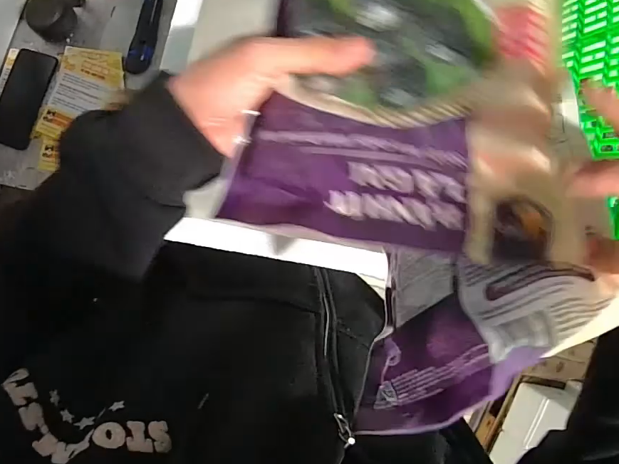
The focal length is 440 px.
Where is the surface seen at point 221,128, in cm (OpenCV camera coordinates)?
(-4.9, -6.0, 24.5)

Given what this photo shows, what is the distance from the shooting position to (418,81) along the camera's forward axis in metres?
0.217

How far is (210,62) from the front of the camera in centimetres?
22.8

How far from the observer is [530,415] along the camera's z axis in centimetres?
134.3

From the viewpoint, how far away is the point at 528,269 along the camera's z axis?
18.8 cm

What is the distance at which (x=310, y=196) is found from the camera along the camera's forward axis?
241 millimetres

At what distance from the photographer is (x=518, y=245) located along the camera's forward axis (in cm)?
19.5

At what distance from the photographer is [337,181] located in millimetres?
234

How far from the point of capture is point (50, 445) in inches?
6.09

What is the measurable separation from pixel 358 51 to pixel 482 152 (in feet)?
0.277

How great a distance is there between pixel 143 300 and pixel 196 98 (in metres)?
0.157

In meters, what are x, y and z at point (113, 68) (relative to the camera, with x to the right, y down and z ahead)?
(-0.290, -0.255, 0.589)

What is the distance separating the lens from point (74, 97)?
0.579 metres

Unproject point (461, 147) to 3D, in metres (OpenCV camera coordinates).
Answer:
(0.079, -0.043, 0.214)
